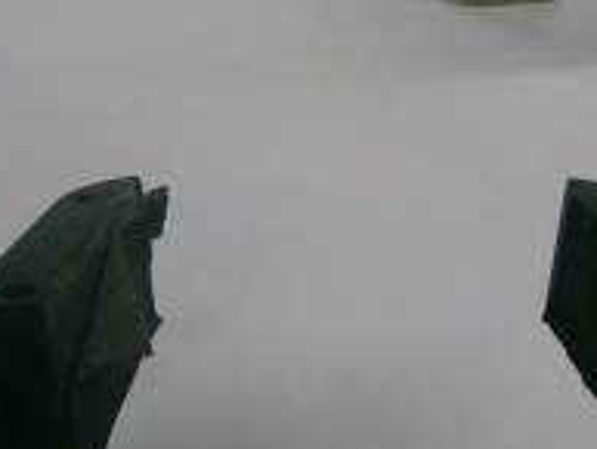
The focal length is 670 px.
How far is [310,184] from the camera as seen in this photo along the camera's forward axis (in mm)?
201

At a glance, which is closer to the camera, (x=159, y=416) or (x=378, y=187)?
(x=159, y=416)

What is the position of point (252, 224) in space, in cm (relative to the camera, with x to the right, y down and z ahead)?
(-1.2, 0.0, 18.4)

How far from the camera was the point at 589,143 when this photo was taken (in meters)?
0.25

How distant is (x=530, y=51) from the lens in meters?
0.29

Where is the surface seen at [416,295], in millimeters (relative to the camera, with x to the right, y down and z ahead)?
(31, 19, 178)

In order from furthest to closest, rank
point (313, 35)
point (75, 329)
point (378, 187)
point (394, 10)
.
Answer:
point (394, 10), point (313, 35), point (378, 187), point (75, 329)

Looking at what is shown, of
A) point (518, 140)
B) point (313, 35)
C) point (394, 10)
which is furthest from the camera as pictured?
point (394, 10)

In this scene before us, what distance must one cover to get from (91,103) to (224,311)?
0.09 metres

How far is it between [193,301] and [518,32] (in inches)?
8.28

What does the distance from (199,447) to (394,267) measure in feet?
0.24

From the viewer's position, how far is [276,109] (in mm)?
223

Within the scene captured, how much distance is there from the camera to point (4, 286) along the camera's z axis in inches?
3.03

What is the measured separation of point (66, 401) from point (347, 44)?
209 mm

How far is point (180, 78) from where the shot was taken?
0.738 feet

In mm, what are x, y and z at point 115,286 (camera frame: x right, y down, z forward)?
(-25, 9, 92)

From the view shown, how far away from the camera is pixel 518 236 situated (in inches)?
7.98

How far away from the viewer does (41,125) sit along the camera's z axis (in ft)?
0.64

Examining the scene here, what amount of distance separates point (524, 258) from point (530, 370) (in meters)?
0.04

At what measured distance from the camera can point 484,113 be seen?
0.25 metres

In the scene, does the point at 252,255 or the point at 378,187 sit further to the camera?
the point at 378,187

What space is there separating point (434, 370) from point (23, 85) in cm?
14.6

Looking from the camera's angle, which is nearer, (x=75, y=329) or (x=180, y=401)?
(x=75, y=329)
